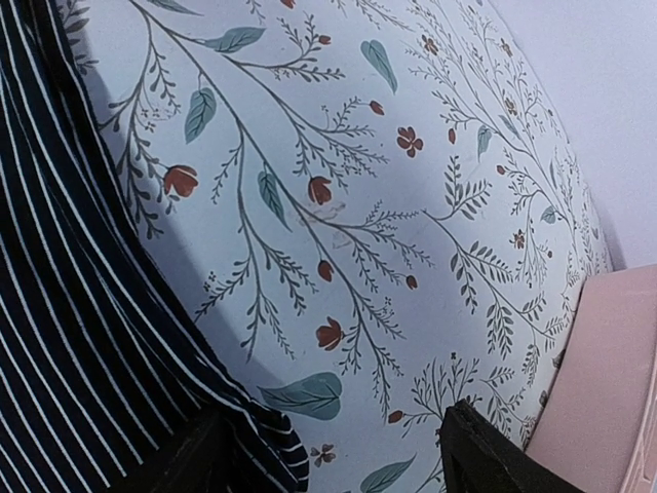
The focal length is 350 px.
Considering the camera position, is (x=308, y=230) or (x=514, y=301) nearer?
(x=308, y=230)

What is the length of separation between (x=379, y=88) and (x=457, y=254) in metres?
0.09

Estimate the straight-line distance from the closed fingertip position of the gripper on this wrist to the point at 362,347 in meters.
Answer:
0.04

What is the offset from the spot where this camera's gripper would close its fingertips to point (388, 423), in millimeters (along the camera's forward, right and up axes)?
(45, 24, -26)

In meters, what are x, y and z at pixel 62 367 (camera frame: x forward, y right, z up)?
(0.075, -0.076, -0.035)

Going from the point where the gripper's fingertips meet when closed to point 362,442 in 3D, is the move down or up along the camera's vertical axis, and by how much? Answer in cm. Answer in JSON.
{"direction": "down", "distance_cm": 3.1}

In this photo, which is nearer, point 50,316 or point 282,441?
point 50,316

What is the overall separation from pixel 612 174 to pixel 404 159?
295 mm

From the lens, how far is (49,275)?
77mm

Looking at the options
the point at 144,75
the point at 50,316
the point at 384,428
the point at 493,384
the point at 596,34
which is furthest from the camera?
the point at 596,34

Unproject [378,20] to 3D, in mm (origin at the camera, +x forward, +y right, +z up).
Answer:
(168, 27, 126)

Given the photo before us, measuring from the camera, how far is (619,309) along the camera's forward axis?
210mm

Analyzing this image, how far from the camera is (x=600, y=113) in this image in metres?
0.26

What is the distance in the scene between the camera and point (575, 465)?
15.2cm

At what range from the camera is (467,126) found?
194 mm

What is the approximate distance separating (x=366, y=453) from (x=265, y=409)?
0.06 m

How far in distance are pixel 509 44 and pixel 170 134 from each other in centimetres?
30.7

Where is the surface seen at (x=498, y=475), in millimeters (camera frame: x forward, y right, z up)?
(58, 36, -49)

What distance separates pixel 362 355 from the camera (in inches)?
5.33

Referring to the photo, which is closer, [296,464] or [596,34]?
[296,464]

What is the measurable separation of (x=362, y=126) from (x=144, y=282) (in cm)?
11.1

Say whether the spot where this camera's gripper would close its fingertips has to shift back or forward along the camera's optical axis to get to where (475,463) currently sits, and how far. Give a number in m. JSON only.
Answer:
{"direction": "back", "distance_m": 0.023}

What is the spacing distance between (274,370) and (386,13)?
0.641ft

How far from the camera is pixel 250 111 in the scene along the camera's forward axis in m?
0.12

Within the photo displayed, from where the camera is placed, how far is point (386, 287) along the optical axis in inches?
5.74

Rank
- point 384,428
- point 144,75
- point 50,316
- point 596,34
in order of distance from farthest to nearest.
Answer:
point 596,34 > point 384,428 > point 144,75 > point 50,316

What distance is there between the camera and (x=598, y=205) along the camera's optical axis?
316mm
